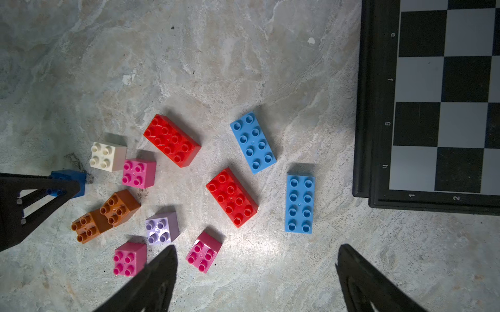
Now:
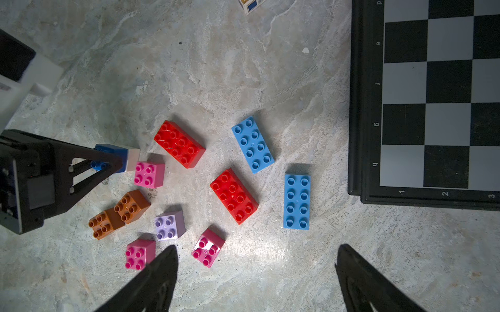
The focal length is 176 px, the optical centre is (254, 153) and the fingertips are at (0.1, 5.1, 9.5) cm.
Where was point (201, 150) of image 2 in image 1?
[196, 148]
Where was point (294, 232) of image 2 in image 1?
[296, 234]
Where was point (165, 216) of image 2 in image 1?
[157, 219]
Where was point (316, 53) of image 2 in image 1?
[322, 44]
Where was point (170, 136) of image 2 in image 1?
[162, 131]
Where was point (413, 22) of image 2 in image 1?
[432, 12]
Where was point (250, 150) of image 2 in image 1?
[250, 148]
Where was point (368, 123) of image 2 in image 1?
[379, 121]
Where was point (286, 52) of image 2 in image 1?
[290, 41]
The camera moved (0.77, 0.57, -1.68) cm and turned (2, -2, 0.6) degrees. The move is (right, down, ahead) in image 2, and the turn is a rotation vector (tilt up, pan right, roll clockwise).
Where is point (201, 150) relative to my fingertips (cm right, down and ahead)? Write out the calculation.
Match in image 1: (196, 148)
Lens distortion: small
Without the rotation = (196, 148) rotated by (-2, 2, -0.6) degrees = (203, 155)
Shift in y = 155 - 150 = 5 px, too small to triangulate
Depth ≈ 23.9 cm
Right of the camera = (x - centre x) × depth / focal length = (201 - 254) × 23.9 / 176 = -7.2 cm
Down from the camera = (y - centre y) × depth / focal length = (150 - 153) × 23.9 / 176 = -0.4 cm
From the fingertips = (right, down, depth) - fingertips = (-7.2, -0.4, 23.9) - (0.1, 5.1, 9.5) = (-7.3, -5.5, 14.4) cm
Would closing now pinch that exact spot? no
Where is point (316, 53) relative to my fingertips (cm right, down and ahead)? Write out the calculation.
Match in image 1: (322, 44)
Lens distortion: small
Without the rotation = (322, 44) rotated by (-2, 2, -0.6) degrees = (327, 50)
Shift in x = 327 - 316 = 11 px
Pixels from centre = 327 - 254 = 73 px
Depth = (focal length × move right - pixels from centre × move ahead) / shift = (176 × 0.77 - 73 × (-1.68)) / 11 = (135.52 - (-122.64)) / 11 = 258.16 / 11 = 23.5 cm
Right of the camera ≈ 8.2 cm
Down from the camera ≈ -12.5 cm
From the fingertips = (right, down, depth) - fingertips = (8.2, -12.5, 23.5) - (0.1, 5.1, 9.5) = (8.1, -17.6, 14.0) cm
Would closing now pinch that exact spot? no
